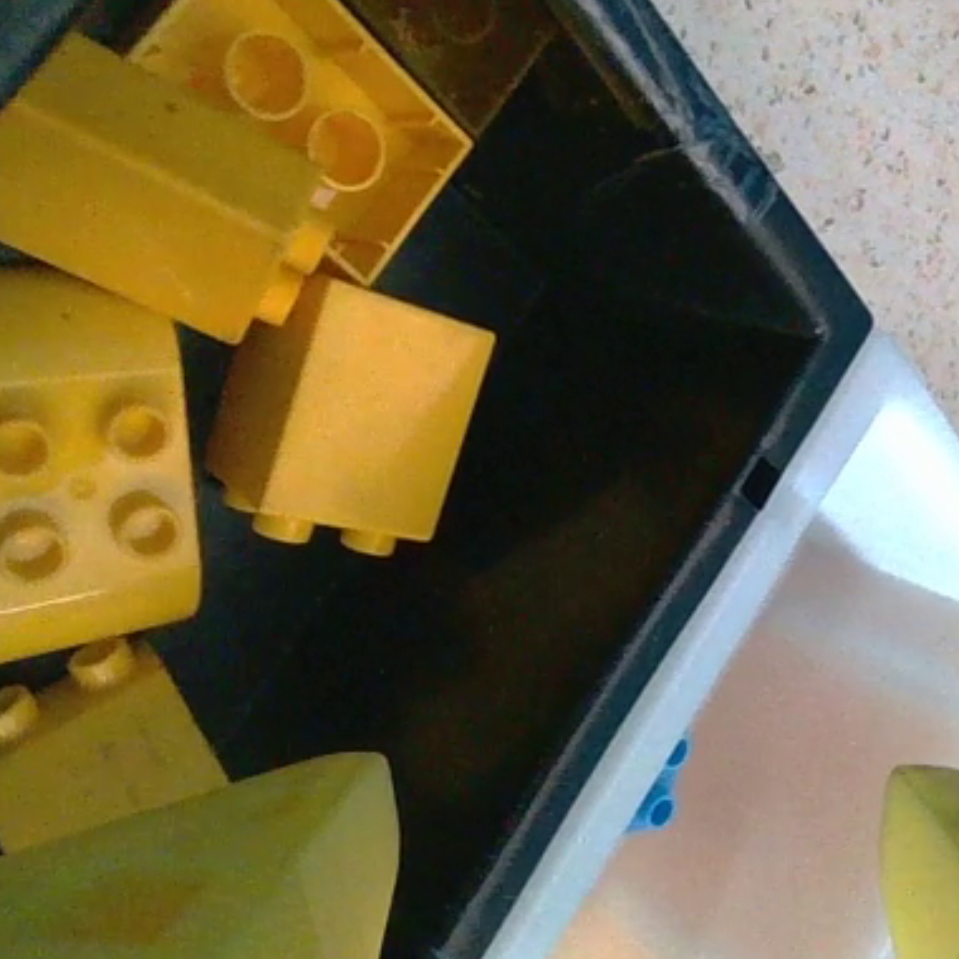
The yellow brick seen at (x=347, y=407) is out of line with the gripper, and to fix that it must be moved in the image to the right.
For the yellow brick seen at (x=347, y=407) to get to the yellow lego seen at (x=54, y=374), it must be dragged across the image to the left.
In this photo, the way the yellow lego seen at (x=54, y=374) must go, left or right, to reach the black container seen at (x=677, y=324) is right.
